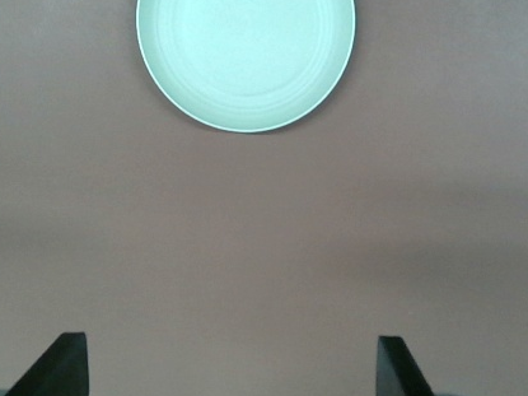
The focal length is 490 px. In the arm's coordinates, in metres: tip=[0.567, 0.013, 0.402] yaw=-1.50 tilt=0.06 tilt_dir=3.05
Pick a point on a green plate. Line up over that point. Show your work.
Green plate: at (247, 18)
Spot straight below the gripper: (259, 158)
Error right in the picture ≈ -0.010 m
Error up in the picture ≈ 0.153 m
Picture right, in the arm's axes = (cos(yaw), sin(yaw)) = (cos(-1.50), sin(-1.50)) = (0.071, -0.997)
Picture up, in the arm's axes = (-sin(yaw), cos(yaw)) = (0.997, 0.071)
Move = error right × picture right + error up × picture up = -0.010 × (0.071, -0.997) + 0.153 × (0.997, 0.071) = (0.152, 0.021) m
New position = tip + move = (0.567, 0.013) + (0.152, 0.021) = (0.719, 0.034) m
Length of the move = √(0.152² + 0.021²) = 0.153 m
Lined up before the move (within 0.02 m)? 0.153 ≥ 0.02, so no
